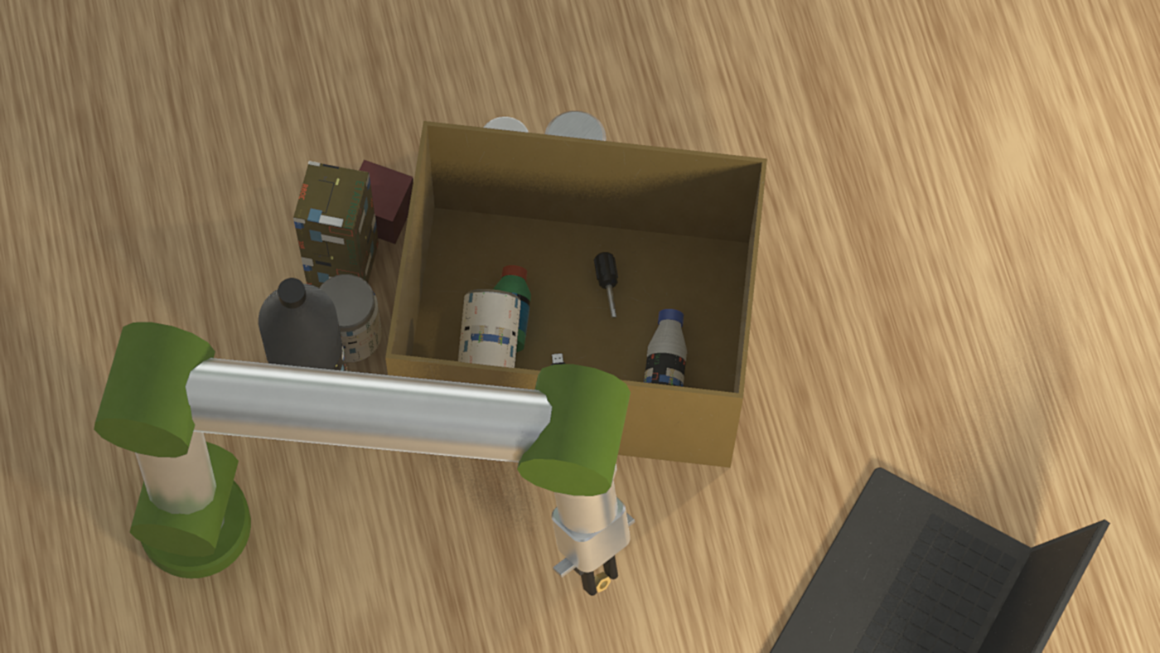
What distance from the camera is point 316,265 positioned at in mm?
3157

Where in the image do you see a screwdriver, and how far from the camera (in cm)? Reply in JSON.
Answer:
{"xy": [606, 276], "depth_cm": 320.2}

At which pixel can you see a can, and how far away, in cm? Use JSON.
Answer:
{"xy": [490, 327], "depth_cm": 308.1}

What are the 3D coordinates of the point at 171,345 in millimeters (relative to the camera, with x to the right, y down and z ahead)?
(-413, 19, 2673)

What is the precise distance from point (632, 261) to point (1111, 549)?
0.67 meters

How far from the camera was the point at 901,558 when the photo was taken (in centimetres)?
307.9

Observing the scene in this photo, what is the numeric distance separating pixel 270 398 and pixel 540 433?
279 millimetres

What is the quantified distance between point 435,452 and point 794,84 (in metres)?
0.85

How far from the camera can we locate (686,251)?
3.24 meters

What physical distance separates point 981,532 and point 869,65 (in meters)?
0.64

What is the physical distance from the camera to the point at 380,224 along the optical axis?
3.21m

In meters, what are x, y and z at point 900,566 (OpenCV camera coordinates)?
(0.372, 0.279, 3.075)

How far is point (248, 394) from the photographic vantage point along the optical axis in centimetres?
268.1

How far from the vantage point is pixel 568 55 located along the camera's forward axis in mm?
3354

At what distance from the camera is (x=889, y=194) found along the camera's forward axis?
3281 millimetres

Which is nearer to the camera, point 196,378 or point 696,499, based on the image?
point 196,378

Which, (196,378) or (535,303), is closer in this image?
(196,378)

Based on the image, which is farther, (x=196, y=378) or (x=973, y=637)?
(x=973, y=637)

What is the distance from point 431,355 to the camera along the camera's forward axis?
3185mm
